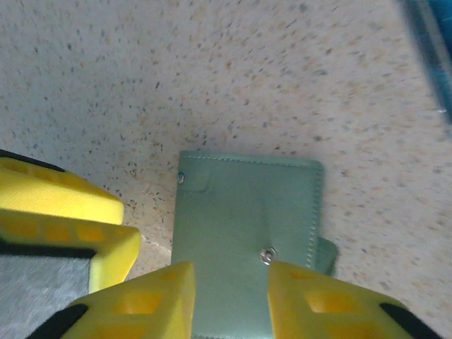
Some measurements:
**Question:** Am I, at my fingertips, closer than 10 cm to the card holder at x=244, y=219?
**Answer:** Yes

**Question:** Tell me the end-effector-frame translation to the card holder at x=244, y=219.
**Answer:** Right by 0.8 cm, down by 2.1 cm, forward by 6.1 cm

